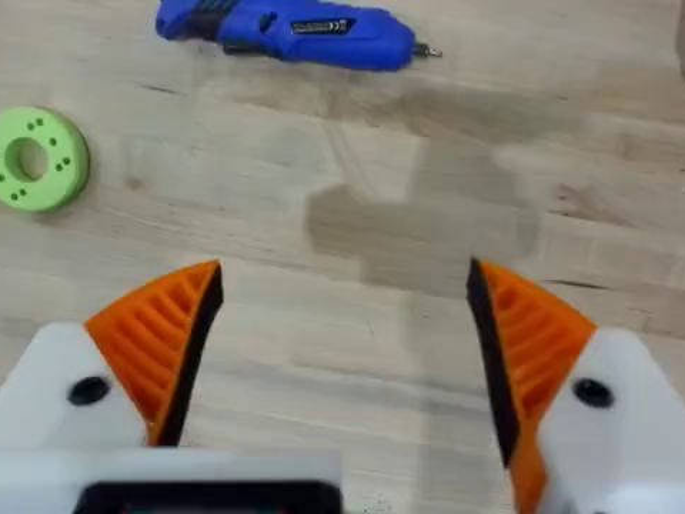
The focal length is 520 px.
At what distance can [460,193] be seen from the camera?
0.462m

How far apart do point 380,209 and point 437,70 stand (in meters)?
0.127

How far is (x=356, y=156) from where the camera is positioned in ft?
1.501

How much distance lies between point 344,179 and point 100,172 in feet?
0.715

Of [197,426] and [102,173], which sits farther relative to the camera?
[197,426]

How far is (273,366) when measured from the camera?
49.5cm

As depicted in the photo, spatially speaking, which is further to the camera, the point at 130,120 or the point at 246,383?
the point at 246,383

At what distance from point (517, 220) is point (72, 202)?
0.400m

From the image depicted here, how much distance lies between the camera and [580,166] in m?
0.457

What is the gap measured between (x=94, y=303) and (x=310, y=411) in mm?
228

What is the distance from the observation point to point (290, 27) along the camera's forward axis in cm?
39.7

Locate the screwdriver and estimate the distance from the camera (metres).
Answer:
[286, 33], 0.399 metres

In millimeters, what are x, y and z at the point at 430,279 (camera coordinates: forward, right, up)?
(477, 80, -20)

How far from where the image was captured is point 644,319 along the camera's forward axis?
48.2cm

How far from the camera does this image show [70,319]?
488mm

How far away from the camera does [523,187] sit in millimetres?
461

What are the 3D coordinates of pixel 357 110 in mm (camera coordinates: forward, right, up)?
(450, 13, 127)
